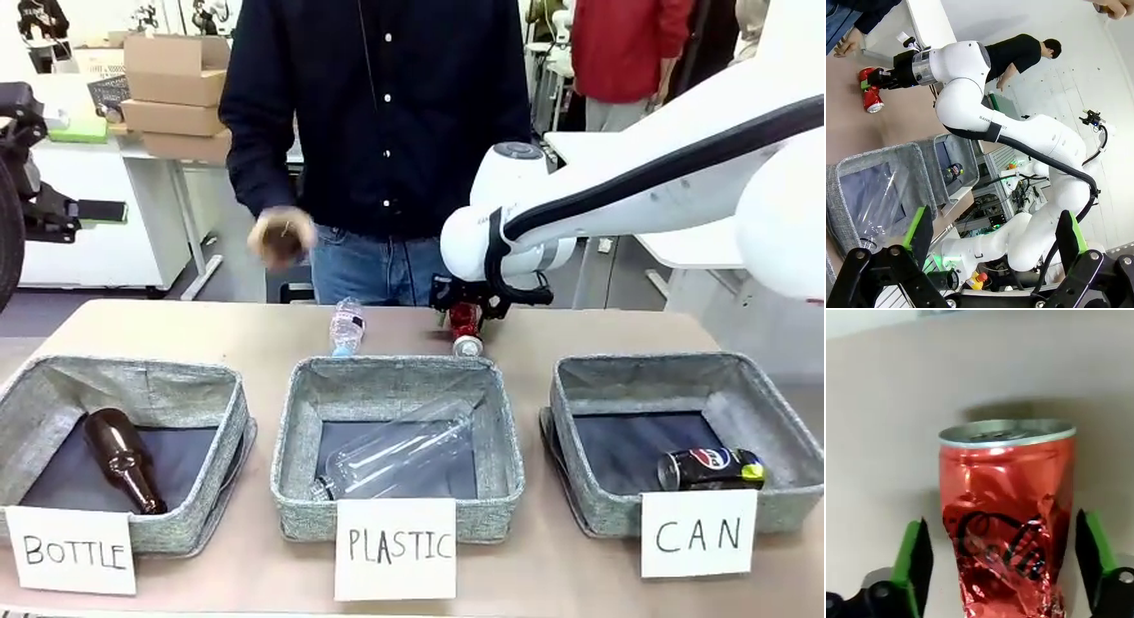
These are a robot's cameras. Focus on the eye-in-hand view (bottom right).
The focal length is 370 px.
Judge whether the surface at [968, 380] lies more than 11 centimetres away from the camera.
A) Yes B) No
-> A
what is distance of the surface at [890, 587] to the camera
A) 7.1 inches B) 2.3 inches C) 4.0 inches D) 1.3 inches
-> C
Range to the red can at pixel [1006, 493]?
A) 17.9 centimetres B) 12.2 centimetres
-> B
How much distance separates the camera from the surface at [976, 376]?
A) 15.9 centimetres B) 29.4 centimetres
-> A
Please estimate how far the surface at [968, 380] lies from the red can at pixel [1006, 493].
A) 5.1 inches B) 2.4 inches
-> B
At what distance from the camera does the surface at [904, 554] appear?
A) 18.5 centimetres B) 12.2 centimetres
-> B
